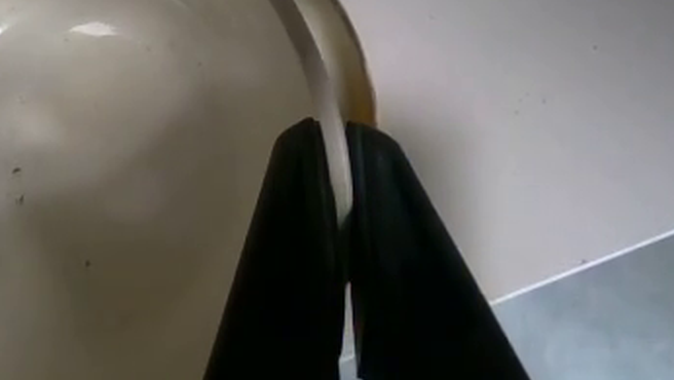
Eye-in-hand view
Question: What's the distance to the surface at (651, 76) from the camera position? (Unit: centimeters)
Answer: 18.1

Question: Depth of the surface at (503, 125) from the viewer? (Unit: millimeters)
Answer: 193

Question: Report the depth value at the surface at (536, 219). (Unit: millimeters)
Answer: 188

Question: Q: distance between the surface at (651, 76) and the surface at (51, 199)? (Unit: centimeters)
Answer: 17.3

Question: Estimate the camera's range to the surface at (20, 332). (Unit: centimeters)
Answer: 17.4

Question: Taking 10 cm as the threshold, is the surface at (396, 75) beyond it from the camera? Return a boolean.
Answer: true

